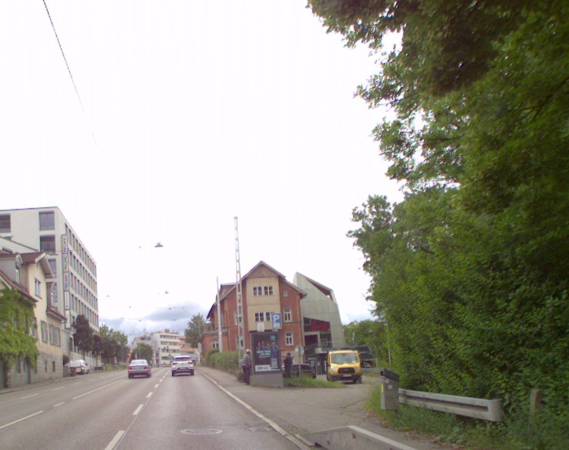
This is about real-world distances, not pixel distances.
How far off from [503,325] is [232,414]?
22.9 feet

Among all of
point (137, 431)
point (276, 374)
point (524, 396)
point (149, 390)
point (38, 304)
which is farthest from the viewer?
point (38, 304)

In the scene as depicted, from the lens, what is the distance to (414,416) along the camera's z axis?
31.3 ft

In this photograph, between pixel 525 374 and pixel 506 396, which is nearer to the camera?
pixel 525 374

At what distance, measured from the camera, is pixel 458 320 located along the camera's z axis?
31.5 ft

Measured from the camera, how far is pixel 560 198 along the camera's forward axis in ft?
27.8

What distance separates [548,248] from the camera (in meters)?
8.50

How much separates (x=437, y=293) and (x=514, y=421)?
9.93 feet

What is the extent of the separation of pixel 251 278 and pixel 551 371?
65.8 m

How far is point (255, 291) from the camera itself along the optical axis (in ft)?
238

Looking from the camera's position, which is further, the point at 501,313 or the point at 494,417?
the point at 501,313

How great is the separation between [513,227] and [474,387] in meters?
3.24

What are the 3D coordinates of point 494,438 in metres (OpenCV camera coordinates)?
(2.95, 3.05, 7.86)

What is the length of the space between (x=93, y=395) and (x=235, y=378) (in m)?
10.7

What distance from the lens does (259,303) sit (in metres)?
72.0

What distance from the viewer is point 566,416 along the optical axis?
6553 millimetres

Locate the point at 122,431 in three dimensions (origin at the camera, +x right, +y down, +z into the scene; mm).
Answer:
(-3228, 4010, 9591)

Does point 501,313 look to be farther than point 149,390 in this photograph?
No

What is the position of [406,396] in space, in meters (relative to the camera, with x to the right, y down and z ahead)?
(2.28, 3.26, 10.37)

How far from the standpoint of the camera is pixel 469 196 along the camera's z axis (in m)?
7.20

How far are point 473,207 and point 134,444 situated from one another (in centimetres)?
609

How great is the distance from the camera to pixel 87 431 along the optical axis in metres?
9.56

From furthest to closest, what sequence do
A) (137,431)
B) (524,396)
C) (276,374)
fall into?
1. (276,374)
2. (137,431)
3. (524,396)
